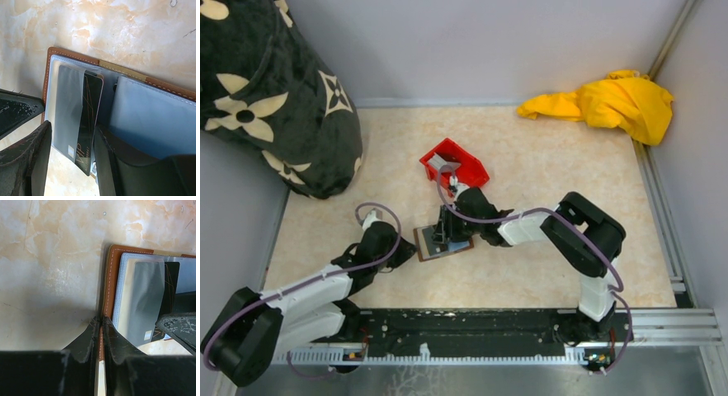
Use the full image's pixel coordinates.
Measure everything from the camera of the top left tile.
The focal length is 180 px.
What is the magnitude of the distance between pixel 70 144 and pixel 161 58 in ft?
0.337

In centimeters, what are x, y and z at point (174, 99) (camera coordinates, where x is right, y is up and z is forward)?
(4.2, -0.1, 10.2)

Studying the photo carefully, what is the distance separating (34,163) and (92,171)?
0.083 meters

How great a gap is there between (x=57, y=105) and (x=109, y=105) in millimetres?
53

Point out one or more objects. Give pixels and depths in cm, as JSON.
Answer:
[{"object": "black card", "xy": [90, 118], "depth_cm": 13.7}]

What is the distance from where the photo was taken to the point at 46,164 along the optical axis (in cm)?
11.4

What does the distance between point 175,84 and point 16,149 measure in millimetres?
99

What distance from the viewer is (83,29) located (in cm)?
14.8

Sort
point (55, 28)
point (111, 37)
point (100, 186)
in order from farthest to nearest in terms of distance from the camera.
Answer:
point (55, 28)
point (111, 37)
point (100, 186)

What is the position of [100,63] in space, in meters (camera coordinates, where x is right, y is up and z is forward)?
(0.002, 0.028, 0.144)

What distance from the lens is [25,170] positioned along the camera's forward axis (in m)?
0.068

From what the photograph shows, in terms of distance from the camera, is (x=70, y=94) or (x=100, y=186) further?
(x=70, y=94)

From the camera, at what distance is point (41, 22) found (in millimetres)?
177

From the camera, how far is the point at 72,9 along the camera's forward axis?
0.152m

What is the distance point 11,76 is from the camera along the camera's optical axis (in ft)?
0.744

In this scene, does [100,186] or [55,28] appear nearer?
[100,186]

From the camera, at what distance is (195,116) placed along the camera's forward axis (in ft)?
0.318

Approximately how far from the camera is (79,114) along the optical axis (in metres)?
0.144
